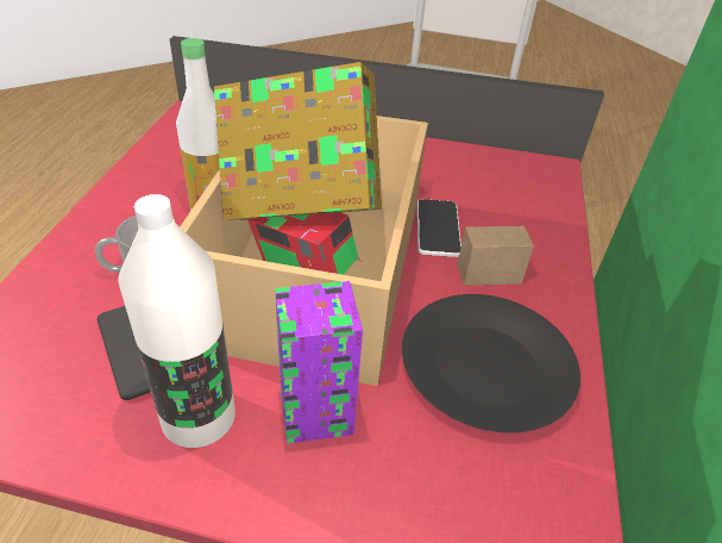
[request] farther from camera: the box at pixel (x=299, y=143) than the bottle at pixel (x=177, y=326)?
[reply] yes
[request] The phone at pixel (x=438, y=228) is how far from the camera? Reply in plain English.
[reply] The phone at pixel (x=438, y=228) sits about 39.1 in away.
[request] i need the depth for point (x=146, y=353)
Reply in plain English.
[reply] It's roughly 22.7 in from the lens.
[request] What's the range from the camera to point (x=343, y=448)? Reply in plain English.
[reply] It's 27.3 in away.
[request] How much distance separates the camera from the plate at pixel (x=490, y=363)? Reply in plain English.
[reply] 31.2 in or so.
